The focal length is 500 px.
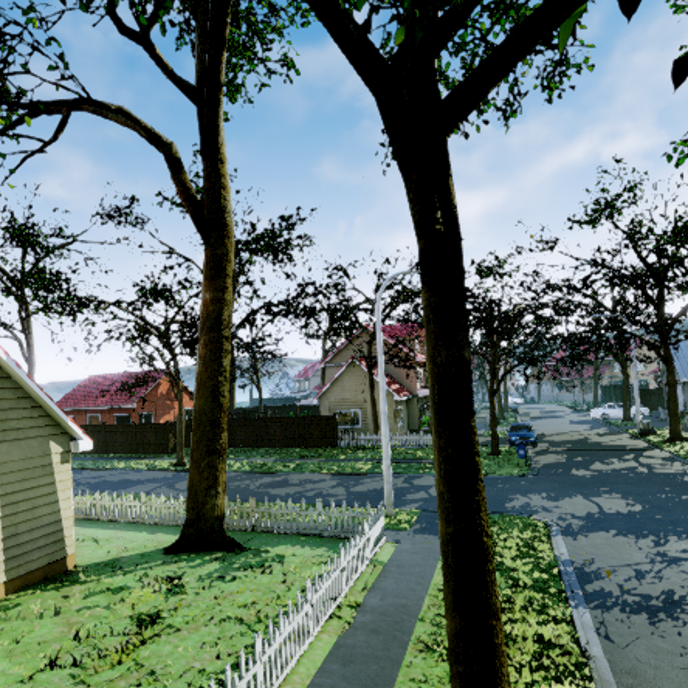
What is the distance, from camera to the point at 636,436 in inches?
1430

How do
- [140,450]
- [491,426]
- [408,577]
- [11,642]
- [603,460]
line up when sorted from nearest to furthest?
[11,642]
[408,577]
[603,460]
[491,426]
[140,450]

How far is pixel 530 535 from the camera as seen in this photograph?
14.6 metres

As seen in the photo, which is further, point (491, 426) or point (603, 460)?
point (491, 426)

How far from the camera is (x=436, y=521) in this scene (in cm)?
1648

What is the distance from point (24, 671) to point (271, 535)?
8208 millimetres

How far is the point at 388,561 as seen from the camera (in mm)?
12691

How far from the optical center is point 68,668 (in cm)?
748

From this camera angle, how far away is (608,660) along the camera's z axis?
8.30m

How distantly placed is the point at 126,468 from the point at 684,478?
2976 cm

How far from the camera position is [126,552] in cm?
1336

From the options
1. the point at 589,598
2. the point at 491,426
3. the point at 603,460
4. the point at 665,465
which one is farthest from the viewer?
the point at 491,426

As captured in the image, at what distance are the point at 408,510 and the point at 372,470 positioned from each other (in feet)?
28.6

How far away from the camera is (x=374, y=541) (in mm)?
13143

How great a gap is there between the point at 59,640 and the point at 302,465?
2057 centimetres

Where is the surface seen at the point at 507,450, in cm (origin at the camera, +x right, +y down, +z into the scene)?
(995, 676, 3166)

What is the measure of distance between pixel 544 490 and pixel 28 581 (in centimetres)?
1843

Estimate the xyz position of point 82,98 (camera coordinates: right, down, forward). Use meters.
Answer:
(-7.27, -6.72, 13.49)

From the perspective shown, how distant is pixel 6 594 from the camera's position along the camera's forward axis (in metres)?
10.4

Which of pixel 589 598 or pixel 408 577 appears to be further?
pixel 408 577

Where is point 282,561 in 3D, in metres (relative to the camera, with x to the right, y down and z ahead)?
(-1.65, 5.78, 12.58)

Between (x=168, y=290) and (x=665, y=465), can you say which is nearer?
(x=665, y=465)

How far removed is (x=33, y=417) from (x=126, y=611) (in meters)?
5.46
